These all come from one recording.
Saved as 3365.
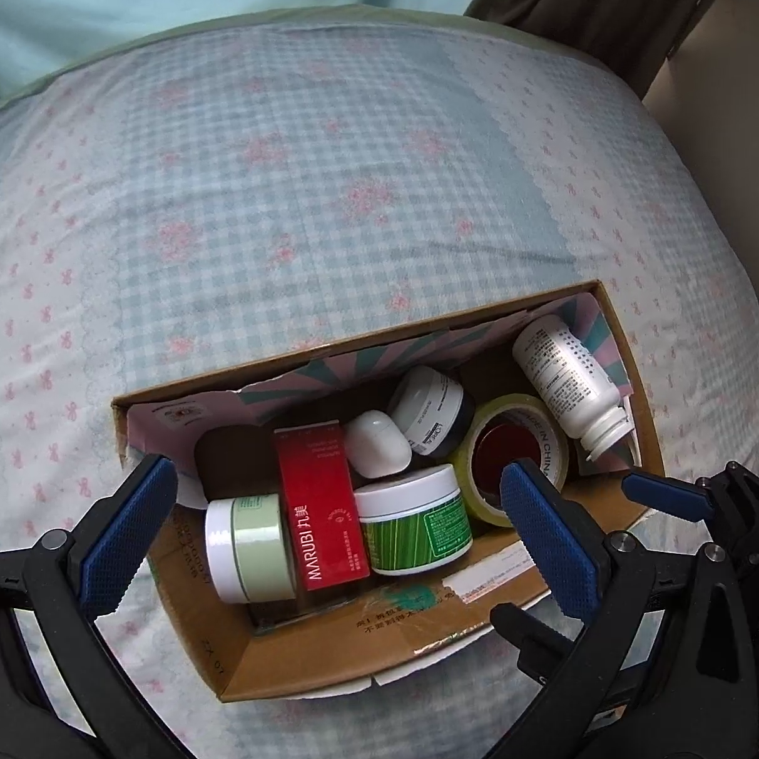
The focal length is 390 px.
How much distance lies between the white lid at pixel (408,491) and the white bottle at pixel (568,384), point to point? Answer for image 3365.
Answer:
Roughly 126 mm.
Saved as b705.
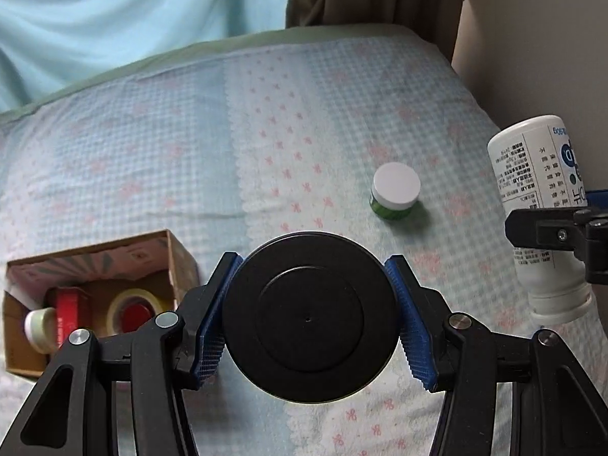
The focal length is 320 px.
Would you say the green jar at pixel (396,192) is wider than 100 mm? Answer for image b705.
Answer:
no
